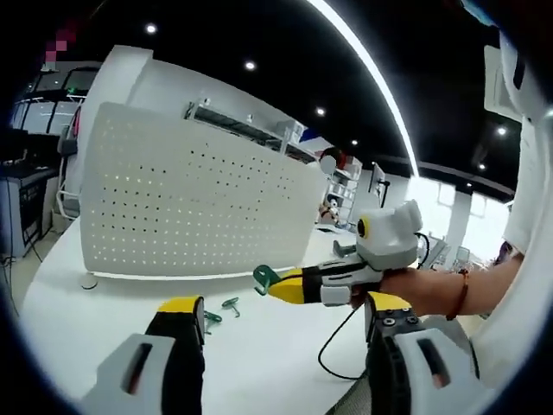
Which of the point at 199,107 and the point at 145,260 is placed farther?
the point at 199,107

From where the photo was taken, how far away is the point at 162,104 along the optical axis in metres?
1.881

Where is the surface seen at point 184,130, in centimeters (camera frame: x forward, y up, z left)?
(31.4, 16.7, 20.1)

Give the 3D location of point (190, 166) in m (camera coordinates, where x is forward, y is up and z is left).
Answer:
(0.346, 0.096, 0.193)

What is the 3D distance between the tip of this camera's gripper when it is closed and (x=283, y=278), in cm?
9.2

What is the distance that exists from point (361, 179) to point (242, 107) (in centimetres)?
424.9

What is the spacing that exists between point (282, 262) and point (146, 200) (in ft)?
1.568

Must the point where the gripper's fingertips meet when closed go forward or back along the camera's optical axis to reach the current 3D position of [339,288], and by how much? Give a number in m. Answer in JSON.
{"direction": "forward", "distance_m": 0.045}

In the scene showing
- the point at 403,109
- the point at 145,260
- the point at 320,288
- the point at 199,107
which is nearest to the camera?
the point at 320,288

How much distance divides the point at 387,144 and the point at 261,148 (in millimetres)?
4893

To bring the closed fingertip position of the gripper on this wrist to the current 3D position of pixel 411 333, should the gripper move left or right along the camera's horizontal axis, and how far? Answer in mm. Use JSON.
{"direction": "right", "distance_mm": 60}

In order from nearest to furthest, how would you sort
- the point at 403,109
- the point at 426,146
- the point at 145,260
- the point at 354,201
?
the point at 145,260 → the point at 403,109 → the point at 426,146 → the point at 354,201

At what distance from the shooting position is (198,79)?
6.851 feet

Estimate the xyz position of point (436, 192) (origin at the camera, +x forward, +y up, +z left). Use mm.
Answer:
(4065, 594, -4751)

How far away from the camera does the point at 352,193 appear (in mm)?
4851

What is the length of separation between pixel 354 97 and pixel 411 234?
11.326 ft

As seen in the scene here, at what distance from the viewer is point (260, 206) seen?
1.636 feet

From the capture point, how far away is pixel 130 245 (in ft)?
0.950

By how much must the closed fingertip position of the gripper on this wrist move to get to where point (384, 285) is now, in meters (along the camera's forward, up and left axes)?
(0.041, -0.030, -0.116)

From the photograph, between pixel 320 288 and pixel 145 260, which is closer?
pixel 320 288

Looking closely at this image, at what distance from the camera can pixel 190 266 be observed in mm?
403

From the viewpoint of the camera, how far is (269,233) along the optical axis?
54.7 cm

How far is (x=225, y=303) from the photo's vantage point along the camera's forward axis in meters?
0.349

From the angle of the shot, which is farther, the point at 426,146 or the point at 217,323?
the point at 426,146

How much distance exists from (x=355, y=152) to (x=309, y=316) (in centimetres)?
573.8

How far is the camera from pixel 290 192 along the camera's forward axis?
0.559m

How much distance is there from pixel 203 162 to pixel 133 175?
0.159 metres
